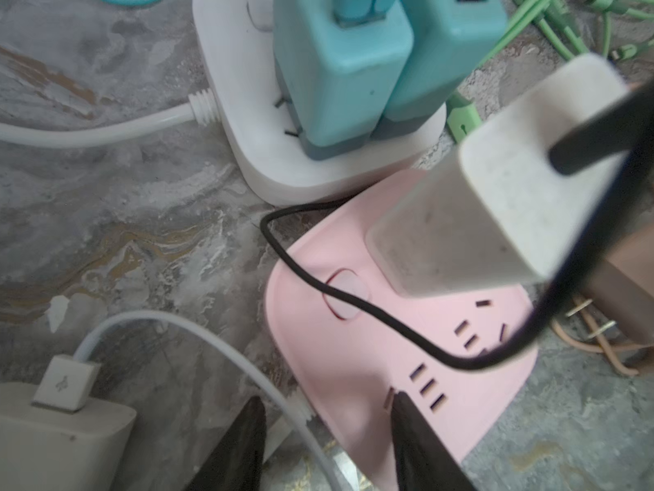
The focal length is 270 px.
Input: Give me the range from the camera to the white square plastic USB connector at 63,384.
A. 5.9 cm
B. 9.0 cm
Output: B
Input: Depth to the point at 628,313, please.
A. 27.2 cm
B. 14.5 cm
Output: B
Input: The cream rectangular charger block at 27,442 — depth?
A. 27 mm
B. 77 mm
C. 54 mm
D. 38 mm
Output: B
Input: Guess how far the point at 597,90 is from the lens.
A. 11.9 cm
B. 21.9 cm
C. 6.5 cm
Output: C
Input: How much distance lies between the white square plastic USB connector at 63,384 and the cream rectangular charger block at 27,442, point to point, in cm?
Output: 1.6 cm
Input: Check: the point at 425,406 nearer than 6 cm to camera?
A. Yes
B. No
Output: B
